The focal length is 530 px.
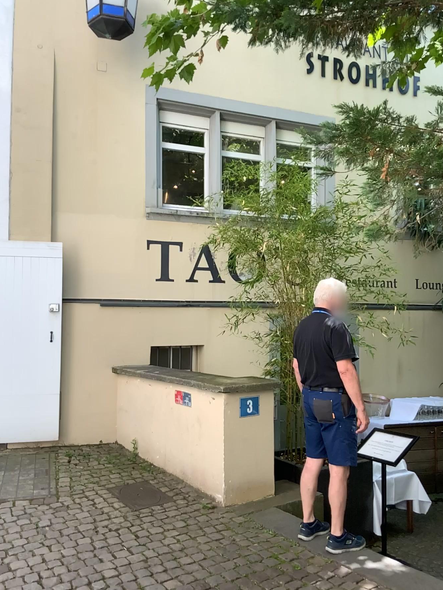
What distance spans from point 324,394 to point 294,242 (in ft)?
5.90

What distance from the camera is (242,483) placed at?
4290 millimetres

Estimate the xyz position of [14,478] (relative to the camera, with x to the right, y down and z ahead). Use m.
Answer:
(-1.81, 1.61, 4.64)

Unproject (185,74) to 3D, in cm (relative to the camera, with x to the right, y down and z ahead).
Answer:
(-30, -187, 447)

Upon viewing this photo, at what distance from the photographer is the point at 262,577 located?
3026mm

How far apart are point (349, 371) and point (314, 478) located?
0.82 meters

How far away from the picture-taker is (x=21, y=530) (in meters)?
3.65

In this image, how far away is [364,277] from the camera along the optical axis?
4992 millimetres

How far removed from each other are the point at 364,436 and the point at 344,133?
2.06 m

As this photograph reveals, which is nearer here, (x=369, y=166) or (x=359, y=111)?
(x=359, y=111)

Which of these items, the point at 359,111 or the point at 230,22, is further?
the point at 230,22

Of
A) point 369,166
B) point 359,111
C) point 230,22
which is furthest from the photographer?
point 230,22

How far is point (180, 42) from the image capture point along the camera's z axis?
173 inches

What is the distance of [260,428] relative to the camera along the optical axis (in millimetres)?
4410

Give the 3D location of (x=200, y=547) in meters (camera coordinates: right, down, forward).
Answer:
(-0.13, 1.63, 3.41)

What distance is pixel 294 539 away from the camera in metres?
3.53

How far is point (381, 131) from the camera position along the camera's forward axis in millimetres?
2309

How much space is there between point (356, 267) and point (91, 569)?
3291 mm

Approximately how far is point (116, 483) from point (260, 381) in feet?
5.02

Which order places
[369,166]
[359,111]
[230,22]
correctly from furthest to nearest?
[230,22], [369,166], [359,111]

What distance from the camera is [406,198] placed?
8.06 ft

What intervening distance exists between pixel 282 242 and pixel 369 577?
2.85 meters
